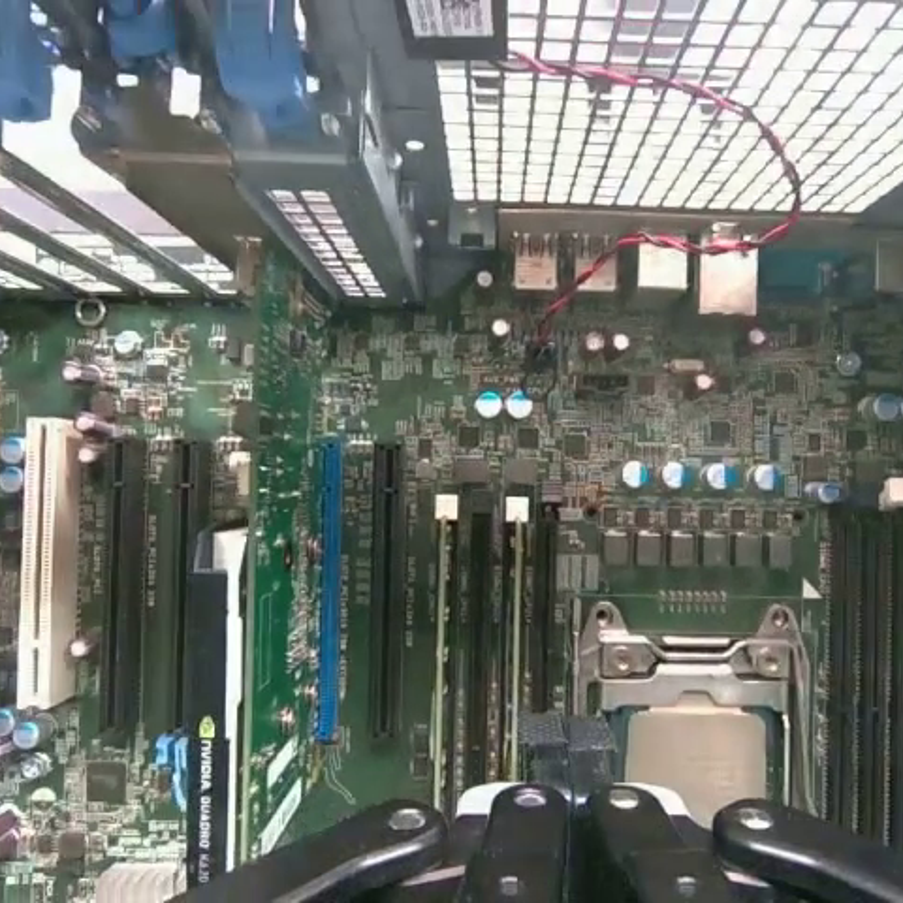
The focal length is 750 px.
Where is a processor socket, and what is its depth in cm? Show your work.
Location: (698, 723)
Edges: (587, 713), (807, 713)
Span in the image = 807 - 587 = 220 px
Real span ≈ 6.9 cm
Depth = focal length × real span / span in the image = 750 × 6.9 / 220 = 23.5 cm
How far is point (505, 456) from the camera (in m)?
0.235
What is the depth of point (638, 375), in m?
0.237
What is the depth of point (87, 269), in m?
0.201
